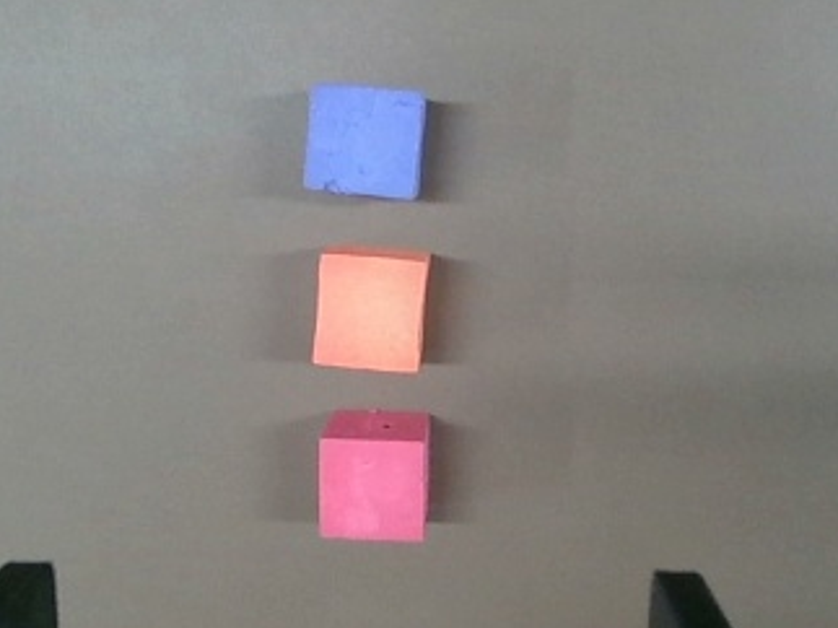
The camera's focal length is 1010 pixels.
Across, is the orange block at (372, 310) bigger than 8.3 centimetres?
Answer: no
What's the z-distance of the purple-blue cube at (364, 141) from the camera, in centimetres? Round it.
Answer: The purple-blue cube at (364, 141) sits about 55 centimetres away.
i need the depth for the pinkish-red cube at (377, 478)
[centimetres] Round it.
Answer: The depth is 57 centimetres.
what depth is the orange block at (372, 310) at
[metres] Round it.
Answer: About 0.56 metres from the camera.
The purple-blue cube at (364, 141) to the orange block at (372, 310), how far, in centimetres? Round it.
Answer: Looks like 9 centimetres.
